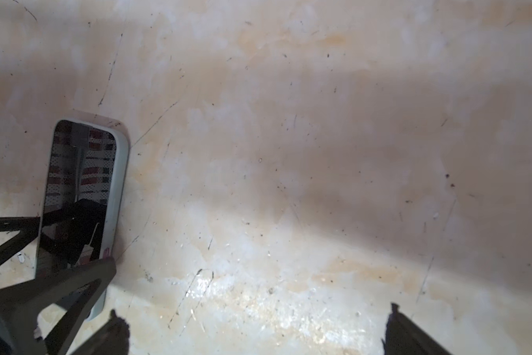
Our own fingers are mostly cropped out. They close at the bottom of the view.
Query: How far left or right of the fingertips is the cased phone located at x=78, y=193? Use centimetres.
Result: 15 centimetres left
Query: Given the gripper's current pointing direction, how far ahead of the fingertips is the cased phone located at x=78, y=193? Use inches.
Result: around 5 inches
